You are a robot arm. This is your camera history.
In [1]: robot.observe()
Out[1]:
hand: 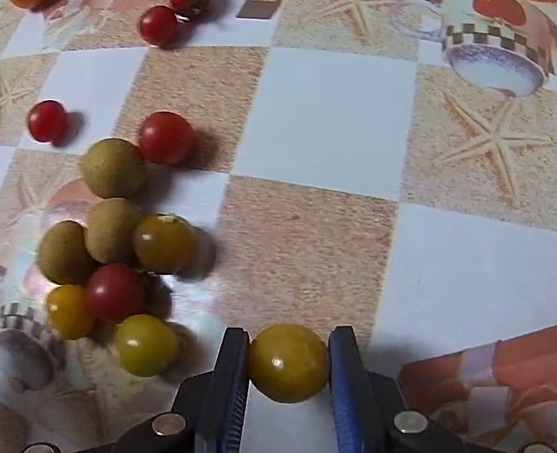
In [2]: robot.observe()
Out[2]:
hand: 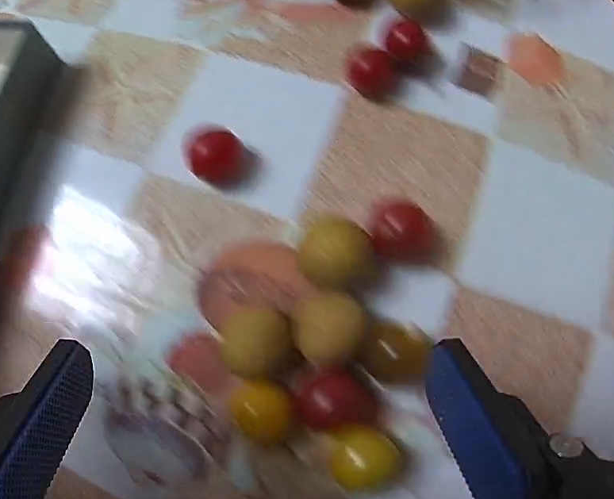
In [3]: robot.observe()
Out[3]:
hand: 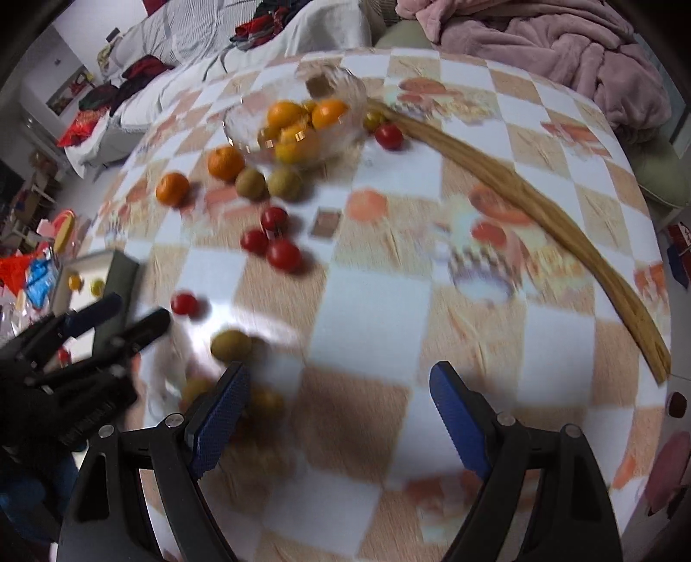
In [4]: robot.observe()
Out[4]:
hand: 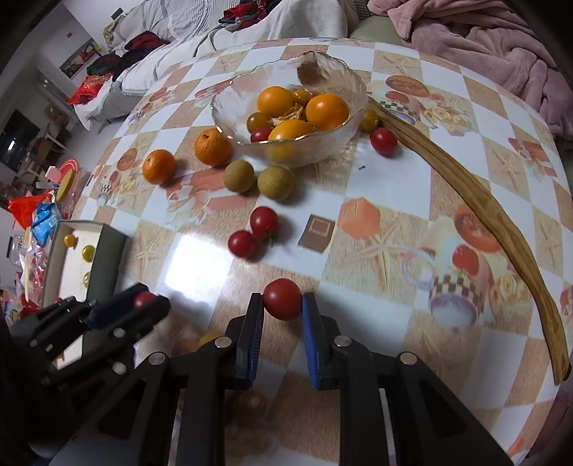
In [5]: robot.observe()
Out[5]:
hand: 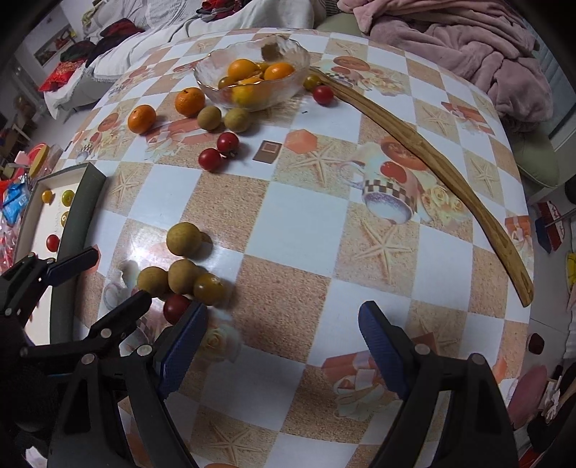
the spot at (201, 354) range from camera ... 14.4 cm.
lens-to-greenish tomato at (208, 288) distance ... 13.9 cm.
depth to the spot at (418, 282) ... 14.7 cm.
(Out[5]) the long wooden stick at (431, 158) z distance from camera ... 16.6 cm.
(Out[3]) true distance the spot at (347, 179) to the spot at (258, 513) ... 25.3 cm.
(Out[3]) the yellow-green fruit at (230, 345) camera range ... 14.6 cm.
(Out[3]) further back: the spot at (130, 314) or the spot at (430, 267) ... The spot at (130, 314).
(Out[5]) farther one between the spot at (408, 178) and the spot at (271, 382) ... The spot at (408, 178).
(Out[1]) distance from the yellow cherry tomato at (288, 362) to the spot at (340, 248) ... 5.4 cm.
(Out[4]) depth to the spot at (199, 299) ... 15.9 cm.
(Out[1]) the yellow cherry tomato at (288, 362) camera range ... 11.1 cm.
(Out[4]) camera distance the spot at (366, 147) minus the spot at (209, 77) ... -10.4 cm.
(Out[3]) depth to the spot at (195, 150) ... 26.1 cm.
